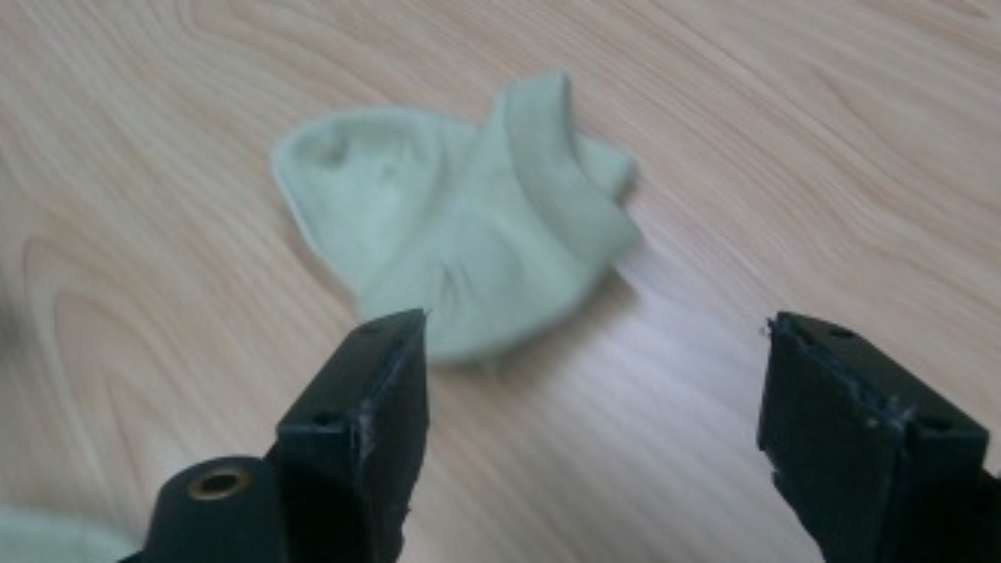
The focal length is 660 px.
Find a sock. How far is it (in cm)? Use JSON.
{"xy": [464, 219], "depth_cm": 18.2}
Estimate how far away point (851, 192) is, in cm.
19.1
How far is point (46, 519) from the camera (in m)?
0.152
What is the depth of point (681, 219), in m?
0.191
